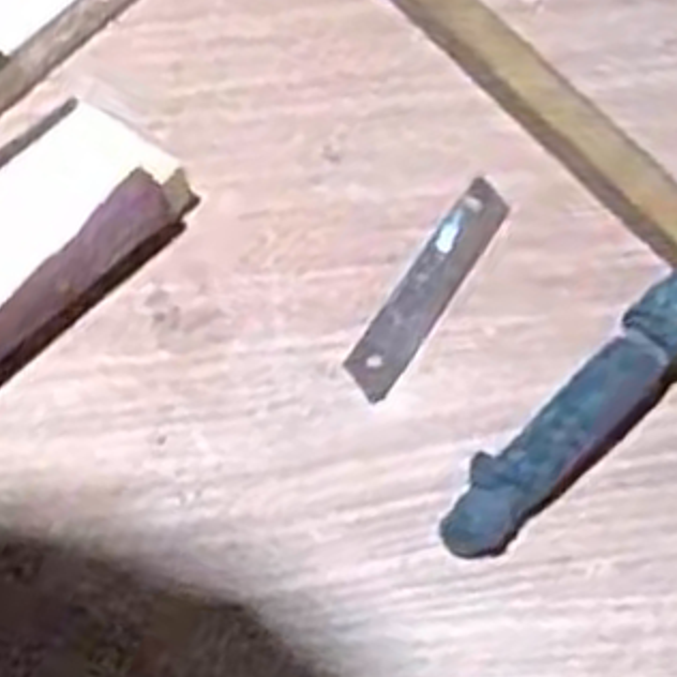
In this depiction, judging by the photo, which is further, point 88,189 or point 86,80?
point 86,80

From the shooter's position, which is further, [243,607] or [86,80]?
[86,80]

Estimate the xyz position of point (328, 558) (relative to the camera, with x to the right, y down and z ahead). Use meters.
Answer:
(-0.003, 0.065, 0.462)

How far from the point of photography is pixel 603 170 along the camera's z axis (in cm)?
53.0

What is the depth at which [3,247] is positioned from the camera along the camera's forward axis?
503mm

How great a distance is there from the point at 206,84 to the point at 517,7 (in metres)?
0.118

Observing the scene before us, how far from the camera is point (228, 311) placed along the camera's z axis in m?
0.515

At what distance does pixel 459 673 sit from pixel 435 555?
0.037 metres

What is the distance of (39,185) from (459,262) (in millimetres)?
140

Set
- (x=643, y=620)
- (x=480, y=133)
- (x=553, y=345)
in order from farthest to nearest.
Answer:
1. (x=480, y=133)
2. (x=553, y=345)
3. (x=643, y=620)

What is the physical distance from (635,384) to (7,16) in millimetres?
338

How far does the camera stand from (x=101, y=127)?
0.536 m

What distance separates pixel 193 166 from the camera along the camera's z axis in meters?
0.546

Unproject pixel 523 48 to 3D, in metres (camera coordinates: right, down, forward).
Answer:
(0.066, -0.104, 0.558)

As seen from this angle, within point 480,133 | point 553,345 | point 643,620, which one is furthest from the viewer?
point 480,133

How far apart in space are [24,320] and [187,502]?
7.9 centimetres

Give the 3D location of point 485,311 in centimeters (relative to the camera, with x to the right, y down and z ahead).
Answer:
(4.8, -0.9, 50.6)

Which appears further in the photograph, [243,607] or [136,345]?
[136,345]

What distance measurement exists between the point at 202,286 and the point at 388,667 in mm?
148

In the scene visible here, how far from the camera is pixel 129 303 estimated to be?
1.705 ft

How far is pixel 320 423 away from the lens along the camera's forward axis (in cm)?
48.9

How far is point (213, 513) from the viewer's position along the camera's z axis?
18.68 inches

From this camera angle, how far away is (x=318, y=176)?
0.542 meters
